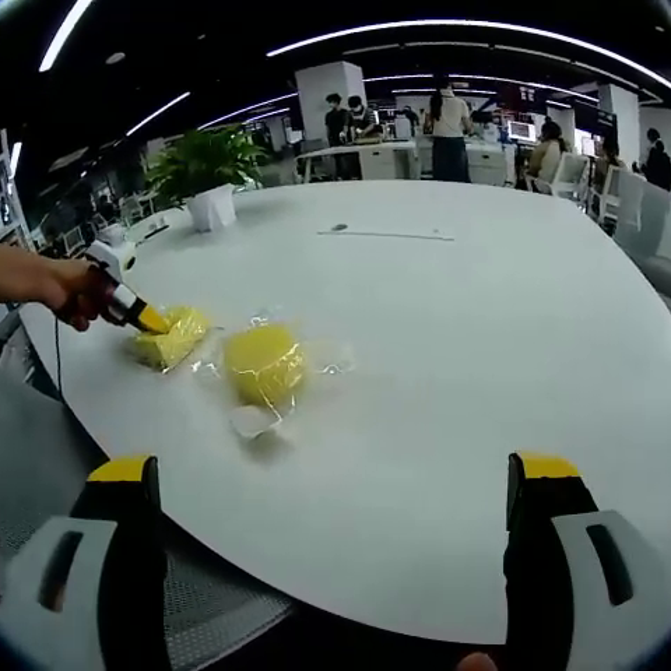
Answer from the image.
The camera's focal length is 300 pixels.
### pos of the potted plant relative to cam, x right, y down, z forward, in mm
(-359, -464, 696)

